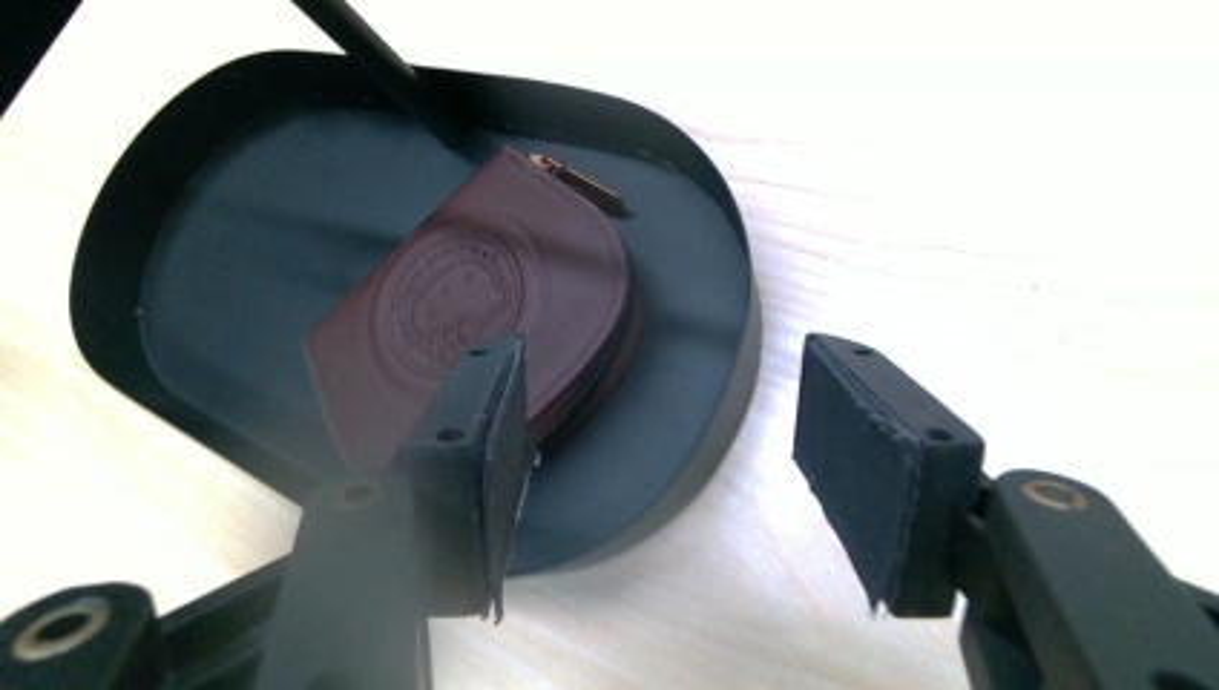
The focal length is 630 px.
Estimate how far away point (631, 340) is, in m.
0.188
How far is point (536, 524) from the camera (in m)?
0.186
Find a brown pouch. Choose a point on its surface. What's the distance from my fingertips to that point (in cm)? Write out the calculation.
Where the fingertips would meet: pixel (657, 392), depth ≈ 11.2 cm
Brown pouch: pixel (510, 265), depth ≈ 18.8 cm
Ahead = object depth − fingertip depth = 18.8 − 11.2 = 7.6 cm
Right of the fingertips ≈ -3.8 cm
Down from the fingertips ≈ -3.2 cm
Straight-line distance = √(ahead² + right² + down²) = √(7.6² + (-3.8)² + (-3.2)²) = 9.1 cm
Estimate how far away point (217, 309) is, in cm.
26.7
